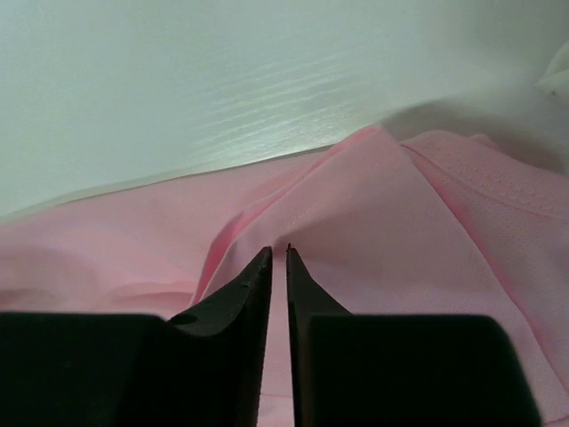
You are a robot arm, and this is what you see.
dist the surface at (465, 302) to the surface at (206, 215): 135 mm
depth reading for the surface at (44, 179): 237 mm
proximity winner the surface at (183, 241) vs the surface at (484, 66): the surface at (484, 66)
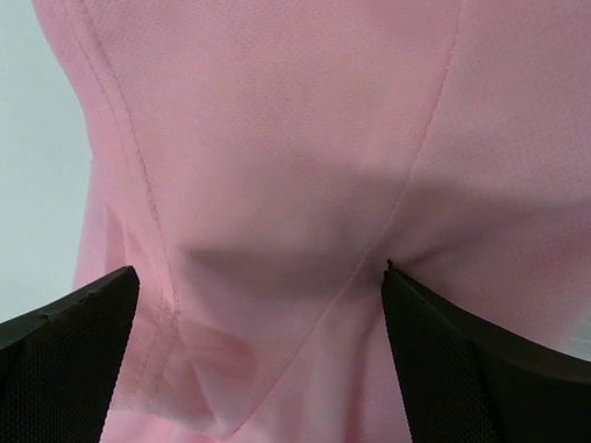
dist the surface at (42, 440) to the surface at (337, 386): 95 mm
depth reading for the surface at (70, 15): 150 mm
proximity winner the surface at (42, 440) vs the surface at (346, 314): the surface at (42, 440)
